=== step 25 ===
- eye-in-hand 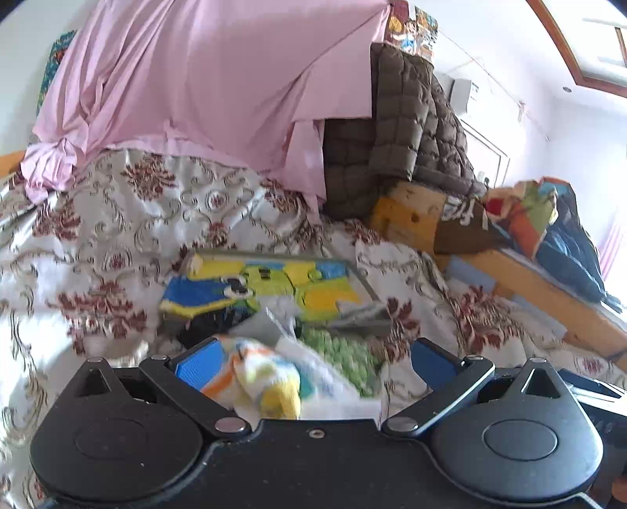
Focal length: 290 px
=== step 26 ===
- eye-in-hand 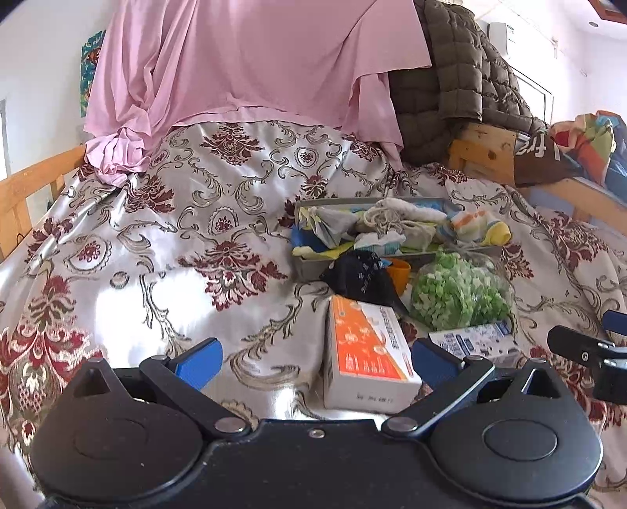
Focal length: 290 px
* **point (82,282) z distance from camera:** 0.221 metres
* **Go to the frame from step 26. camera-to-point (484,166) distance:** 0.690 metres
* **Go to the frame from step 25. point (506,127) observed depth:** 1.595 metres
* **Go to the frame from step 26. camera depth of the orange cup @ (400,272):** 0.382 metres
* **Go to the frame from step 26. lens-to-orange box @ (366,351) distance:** 0.251 metres
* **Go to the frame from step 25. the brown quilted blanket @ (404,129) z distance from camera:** 0.728 metres
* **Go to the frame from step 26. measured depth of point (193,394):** 0.072 metres
